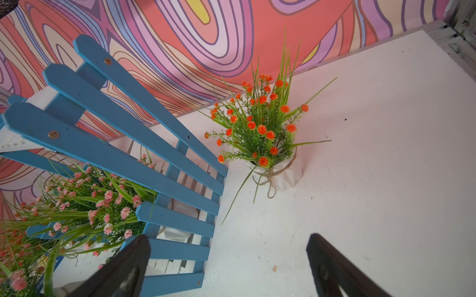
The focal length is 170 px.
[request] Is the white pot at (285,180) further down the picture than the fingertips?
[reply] no
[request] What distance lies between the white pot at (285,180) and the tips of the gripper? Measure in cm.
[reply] 19.1
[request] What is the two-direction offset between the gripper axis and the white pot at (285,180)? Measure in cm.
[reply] right 8.6; down 7.3
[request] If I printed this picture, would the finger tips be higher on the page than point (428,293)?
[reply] yes
